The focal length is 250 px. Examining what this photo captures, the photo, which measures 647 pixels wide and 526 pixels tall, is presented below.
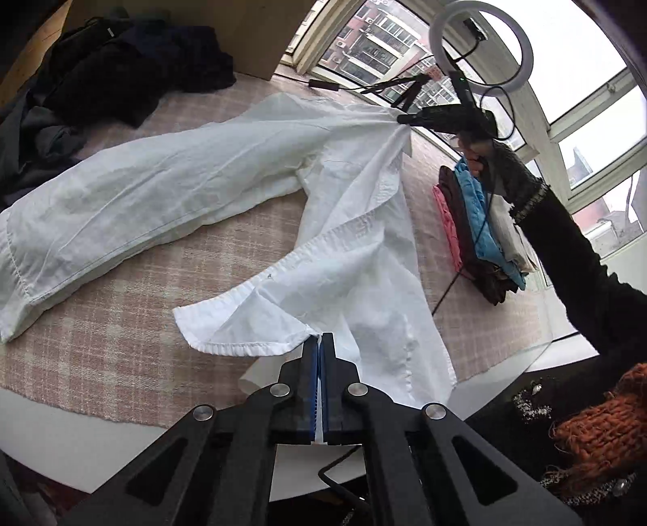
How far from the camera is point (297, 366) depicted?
9.2cm

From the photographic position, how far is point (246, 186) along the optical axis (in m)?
0.24

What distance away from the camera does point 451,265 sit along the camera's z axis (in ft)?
1.41

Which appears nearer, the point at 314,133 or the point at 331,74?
the point at 314,133

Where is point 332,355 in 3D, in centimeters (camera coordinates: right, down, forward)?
(0.5, 3.4, 9.9)

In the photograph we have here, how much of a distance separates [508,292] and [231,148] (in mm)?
776

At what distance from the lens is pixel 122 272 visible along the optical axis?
6.21 inches

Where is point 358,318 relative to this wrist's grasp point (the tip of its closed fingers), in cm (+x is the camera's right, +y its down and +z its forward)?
(3.5, 0.6, 9.3)

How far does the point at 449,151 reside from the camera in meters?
0.74

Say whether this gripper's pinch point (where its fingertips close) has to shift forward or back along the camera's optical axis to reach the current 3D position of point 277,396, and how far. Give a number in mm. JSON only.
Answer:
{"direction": "back", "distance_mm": 60}

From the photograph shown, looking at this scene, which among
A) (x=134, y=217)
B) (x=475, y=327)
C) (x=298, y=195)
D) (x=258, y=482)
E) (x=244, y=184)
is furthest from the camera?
(x=475, y=327)

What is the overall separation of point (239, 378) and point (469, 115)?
0.43 m

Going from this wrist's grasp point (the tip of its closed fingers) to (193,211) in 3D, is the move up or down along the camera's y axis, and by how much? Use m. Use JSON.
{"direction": "up", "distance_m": 0.091}

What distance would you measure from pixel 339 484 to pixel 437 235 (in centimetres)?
43.5

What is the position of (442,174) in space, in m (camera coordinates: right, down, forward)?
(0.290, -0.235, 0.506)

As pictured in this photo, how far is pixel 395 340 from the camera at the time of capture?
23.1cm

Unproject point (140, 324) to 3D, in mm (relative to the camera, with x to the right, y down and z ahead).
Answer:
(-141, 40, 155)

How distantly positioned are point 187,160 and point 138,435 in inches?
9.25

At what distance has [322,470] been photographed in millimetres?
182

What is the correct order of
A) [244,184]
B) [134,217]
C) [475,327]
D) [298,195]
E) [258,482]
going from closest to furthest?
[258,482]
[134,217]
[244,184]
[298,195]
[475,327]

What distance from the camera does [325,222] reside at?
0.24m

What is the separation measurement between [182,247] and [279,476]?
0.22 m

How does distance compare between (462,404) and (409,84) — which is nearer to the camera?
(462,404)

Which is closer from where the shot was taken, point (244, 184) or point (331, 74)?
point (244, 184)

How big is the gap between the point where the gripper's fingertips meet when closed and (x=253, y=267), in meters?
0.12

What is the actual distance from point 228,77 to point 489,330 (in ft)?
2.30

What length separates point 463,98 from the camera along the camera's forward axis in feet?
0.84
